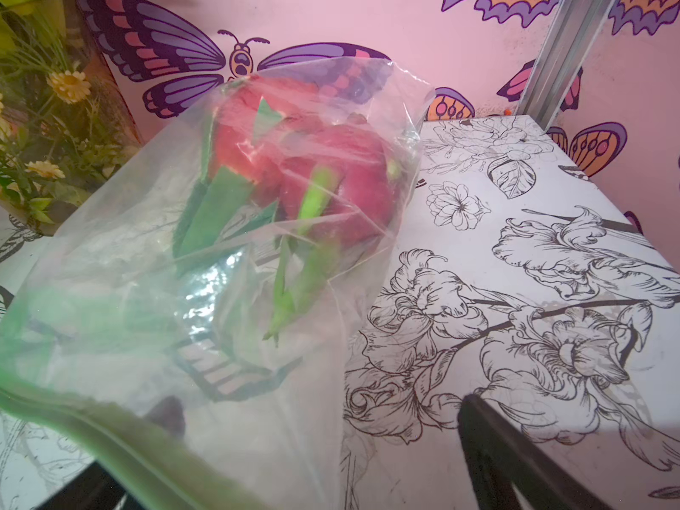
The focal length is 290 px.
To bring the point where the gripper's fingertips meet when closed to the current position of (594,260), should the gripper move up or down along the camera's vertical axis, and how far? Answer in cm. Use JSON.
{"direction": "up", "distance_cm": 4.5}

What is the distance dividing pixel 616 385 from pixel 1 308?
45.4 centimetres

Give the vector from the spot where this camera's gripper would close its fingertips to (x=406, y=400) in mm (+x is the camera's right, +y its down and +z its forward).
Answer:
(46, 34, 84)

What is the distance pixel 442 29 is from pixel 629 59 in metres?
0.185

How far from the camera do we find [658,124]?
11.19 inches

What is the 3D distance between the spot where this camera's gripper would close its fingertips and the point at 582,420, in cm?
16.8

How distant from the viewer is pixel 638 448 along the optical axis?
0.546 ft

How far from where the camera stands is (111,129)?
25.9 cm

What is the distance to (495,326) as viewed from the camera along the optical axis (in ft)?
0.687

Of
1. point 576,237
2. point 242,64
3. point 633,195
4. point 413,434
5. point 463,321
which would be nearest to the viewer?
point 413,434

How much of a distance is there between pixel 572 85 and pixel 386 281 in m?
0.355

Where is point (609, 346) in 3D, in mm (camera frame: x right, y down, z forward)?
(173, 55, 200)

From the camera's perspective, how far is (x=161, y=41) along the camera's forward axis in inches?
13.21

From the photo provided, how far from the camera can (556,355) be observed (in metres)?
0.197

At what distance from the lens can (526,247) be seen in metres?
0.253

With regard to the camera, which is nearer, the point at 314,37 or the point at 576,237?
the point at 576,237

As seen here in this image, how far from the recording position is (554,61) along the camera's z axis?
36.8 centimetres

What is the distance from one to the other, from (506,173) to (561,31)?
0.186m

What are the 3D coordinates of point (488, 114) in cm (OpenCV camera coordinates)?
(20.9, -18.6, 42.1)

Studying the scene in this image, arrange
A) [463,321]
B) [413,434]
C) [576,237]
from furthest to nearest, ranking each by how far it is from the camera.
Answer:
1. [576,237]
2. [463,321]
3. [413,434]

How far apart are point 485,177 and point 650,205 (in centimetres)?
14.6

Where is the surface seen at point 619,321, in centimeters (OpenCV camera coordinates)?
(18.9, 4.2, 21.1)

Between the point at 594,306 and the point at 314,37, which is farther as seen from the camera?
the point at 314,37

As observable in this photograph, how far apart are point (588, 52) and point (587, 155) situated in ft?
0.359

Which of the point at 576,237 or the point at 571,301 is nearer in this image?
the point at 571,301

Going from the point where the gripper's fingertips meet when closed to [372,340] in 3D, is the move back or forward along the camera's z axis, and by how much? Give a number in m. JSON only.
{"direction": "forward", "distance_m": 0.108}

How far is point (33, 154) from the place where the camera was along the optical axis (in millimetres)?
218
